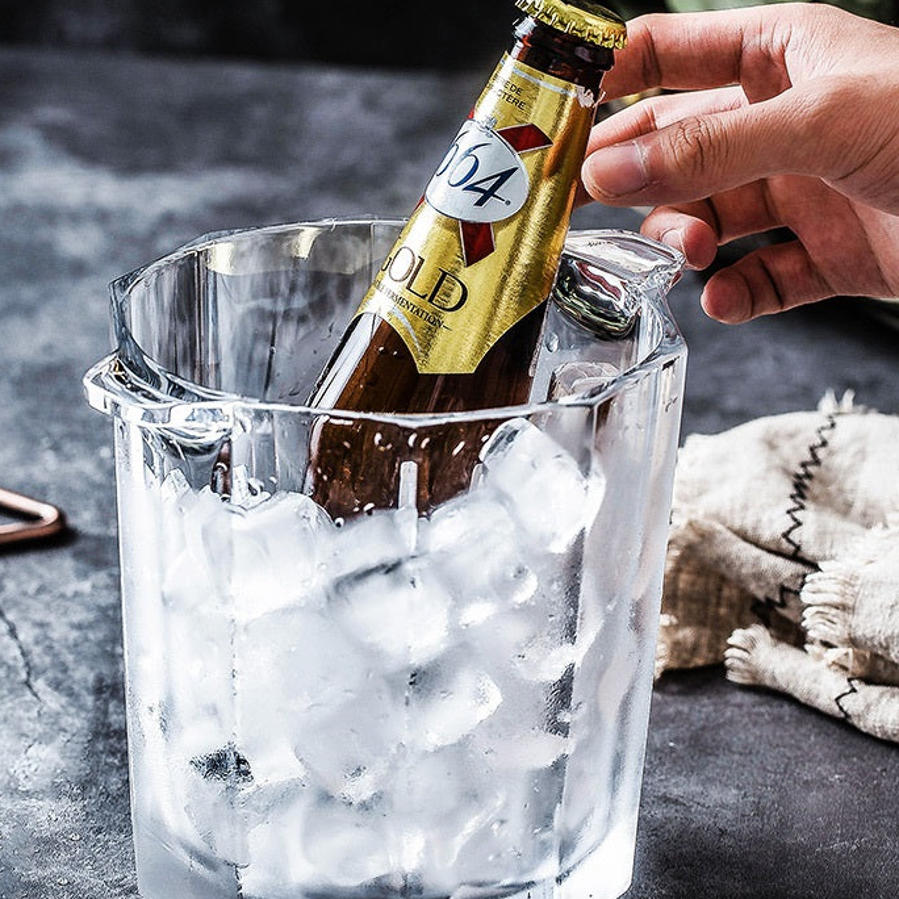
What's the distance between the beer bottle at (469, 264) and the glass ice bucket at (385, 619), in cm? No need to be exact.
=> 11cm
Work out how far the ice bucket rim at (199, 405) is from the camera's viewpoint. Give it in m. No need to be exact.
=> 0.56m
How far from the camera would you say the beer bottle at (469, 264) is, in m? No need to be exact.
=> 0.62m
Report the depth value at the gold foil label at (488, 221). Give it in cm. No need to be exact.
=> 62cm
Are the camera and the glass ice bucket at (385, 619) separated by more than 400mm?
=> yes
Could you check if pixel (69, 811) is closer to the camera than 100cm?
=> yes
